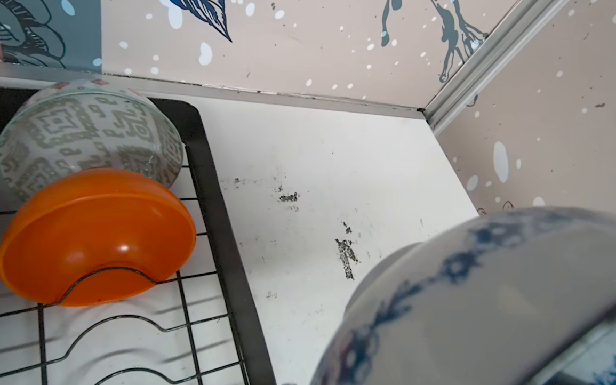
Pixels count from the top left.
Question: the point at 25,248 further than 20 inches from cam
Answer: no

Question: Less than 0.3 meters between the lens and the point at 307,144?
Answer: no

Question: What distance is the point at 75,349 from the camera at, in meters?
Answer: 0.257 meters from the camera.

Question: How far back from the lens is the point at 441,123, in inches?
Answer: Around 28.1 inches.

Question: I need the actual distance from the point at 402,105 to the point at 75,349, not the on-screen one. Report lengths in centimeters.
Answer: About 60.6 centimeters.

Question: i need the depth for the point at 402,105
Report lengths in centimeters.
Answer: Roughly 68.2 centimeters.

